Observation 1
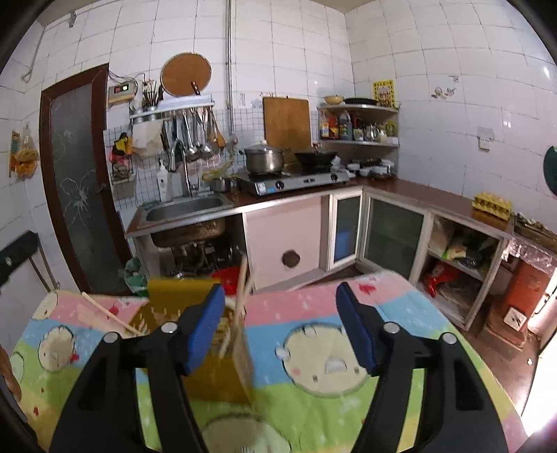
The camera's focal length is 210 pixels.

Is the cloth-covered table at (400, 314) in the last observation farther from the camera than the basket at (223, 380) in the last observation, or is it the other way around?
The cloth-covered table
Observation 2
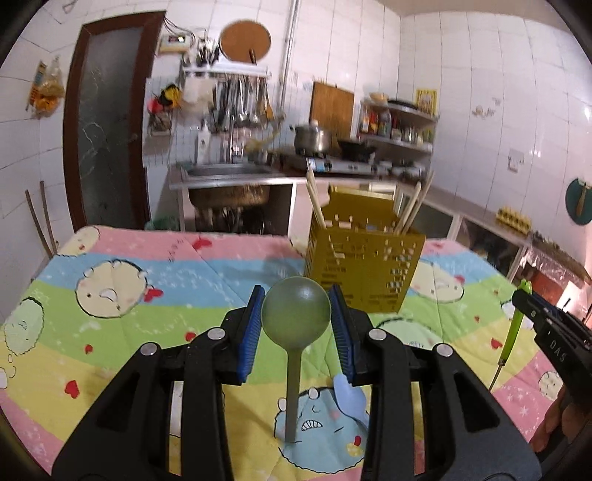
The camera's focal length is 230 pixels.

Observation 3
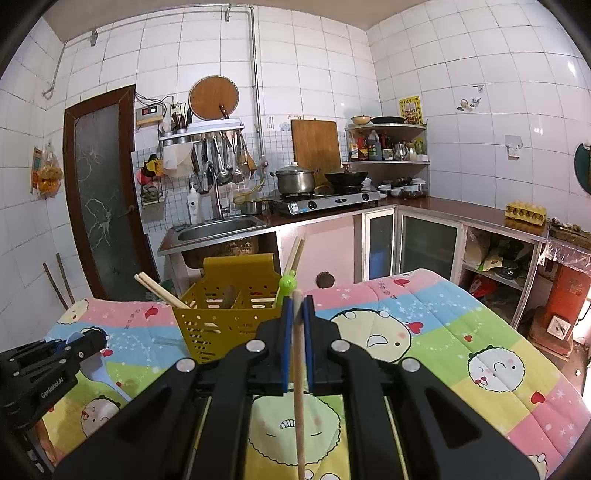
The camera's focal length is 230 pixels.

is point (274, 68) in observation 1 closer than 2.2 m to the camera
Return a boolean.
True
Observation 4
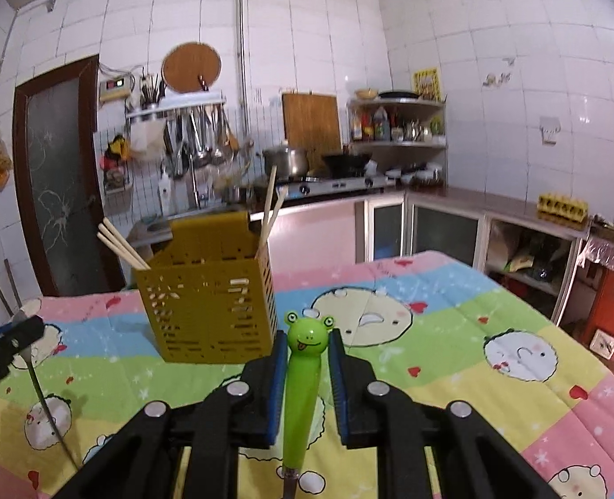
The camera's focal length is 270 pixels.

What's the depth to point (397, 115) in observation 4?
1.84 m
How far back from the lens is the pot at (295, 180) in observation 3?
1.36 m
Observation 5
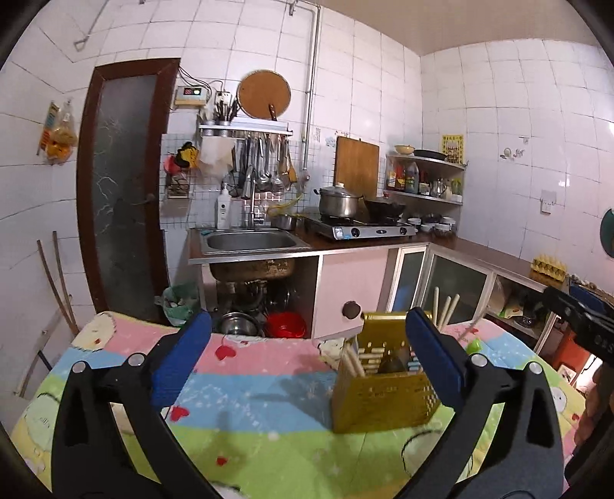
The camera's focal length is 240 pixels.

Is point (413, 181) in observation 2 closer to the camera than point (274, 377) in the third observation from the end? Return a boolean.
False
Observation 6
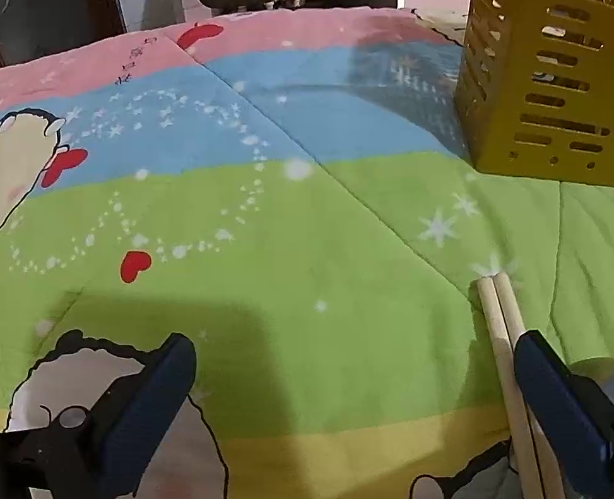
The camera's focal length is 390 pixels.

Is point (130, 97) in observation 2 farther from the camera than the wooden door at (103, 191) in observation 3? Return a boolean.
False
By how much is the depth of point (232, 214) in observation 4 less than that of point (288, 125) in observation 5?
1.14 m
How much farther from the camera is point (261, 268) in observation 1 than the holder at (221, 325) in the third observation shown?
1.08 m
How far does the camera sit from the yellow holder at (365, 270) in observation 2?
0.29 m
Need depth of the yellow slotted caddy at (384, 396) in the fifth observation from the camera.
0.23 m
